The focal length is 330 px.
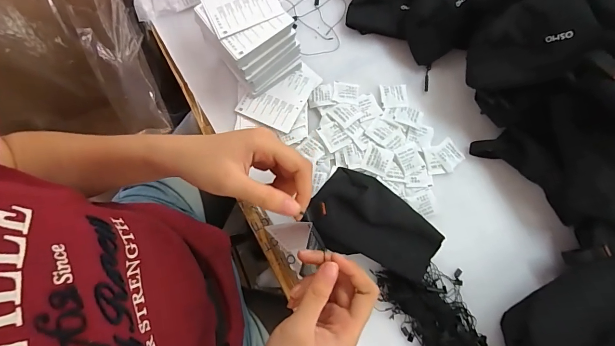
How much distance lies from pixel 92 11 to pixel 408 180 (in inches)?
33.61

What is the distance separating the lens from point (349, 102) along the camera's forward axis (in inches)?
19.30

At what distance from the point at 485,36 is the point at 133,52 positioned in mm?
670

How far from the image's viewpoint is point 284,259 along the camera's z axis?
45.3 centimetres

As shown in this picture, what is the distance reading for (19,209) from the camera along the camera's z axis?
210mm

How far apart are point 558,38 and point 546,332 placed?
0.346 metres

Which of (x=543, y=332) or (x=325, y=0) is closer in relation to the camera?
(x=543, y=332)

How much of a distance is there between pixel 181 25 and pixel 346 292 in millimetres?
487

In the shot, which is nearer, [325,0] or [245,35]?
[245,35]

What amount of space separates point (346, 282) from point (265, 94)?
0.320m

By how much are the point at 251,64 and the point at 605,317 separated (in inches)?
20.04

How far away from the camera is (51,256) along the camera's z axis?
0.211m

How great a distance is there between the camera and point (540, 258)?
44.8 cm

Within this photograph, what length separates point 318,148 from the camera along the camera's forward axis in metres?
0.472

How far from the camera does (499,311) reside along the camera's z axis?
436mm

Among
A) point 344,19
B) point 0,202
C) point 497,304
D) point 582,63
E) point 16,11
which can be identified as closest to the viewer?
point 0,202

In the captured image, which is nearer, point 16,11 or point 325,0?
point 325,0

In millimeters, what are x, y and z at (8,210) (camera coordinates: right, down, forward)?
(-185, 23, 205)

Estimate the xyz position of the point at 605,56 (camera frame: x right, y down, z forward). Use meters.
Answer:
(0.330, -0.129, 0.363)

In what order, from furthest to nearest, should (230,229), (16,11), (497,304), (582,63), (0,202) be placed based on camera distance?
1. (230,229)
2. (16,11)
3. (497,304)
4. (582,63)
5. (0,202)

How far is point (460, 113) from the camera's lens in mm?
500

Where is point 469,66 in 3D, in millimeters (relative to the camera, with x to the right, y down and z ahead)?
(215, -141, 438)

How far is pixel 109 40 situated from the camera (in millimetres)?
848
